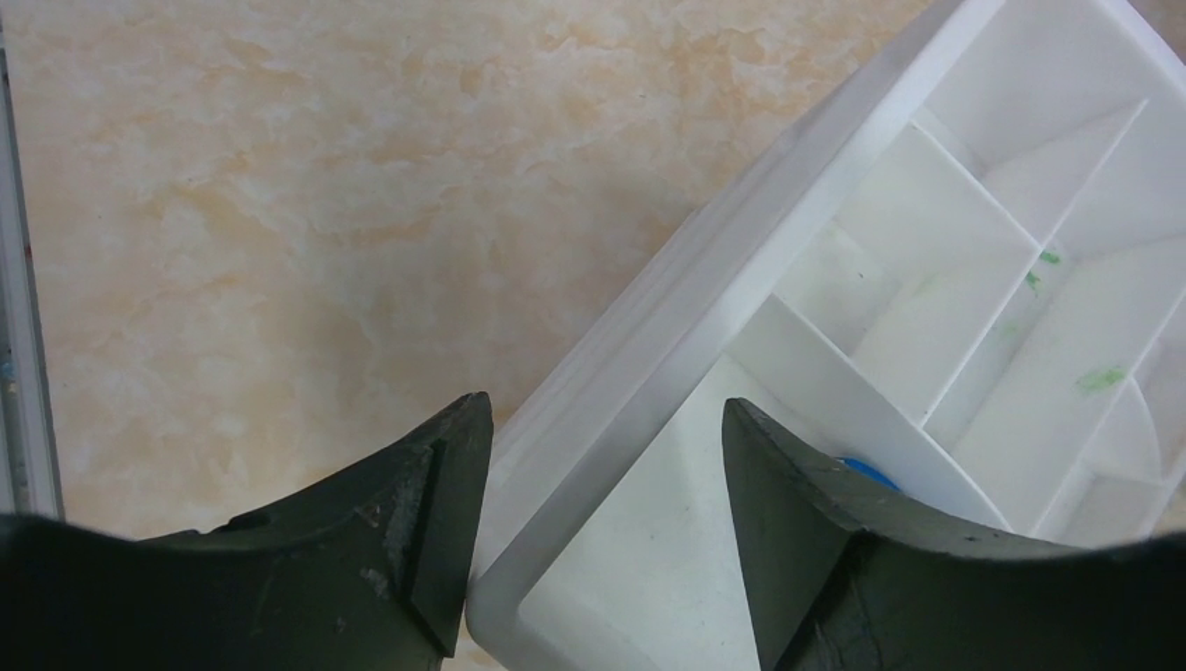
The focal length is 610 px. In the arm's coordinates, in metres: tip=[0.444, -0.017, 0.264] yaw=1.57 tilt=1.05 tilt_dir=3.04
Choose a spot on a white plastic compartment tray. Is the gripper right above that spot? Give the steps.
White plastic compartment tray: pixel (920, 285)
Where the gripper would land: (603, 414)
Gap right in the image ≈ 0.112 m
Gap up in the image ≈ 0.044 m
Image right, in the arm's axes = (cos(yaw), sin(yaw)) = (cos(1.57), sin(1.57)) = (0.001, 1.000)
Image up, in the arm's axes = (-sin(yaw), cos(yaw)) = (-1.000, 0.001)
Move = gap right * image right + gap up * image up = 0.112 * (0.001, 1.000) + 0.044 * (-1.000, 0.001) = (-0.044, 0.112) m
Target = tip + move = (0.444, -0.017) + (-0.044, 0.112) = (0.400, 0.095) m
Distance to move = sqrt((-0.044)^2 + 0.112^2) = 0.120 m
Lined up (within 0.02 m)? 0.120 >= 0.02, so no
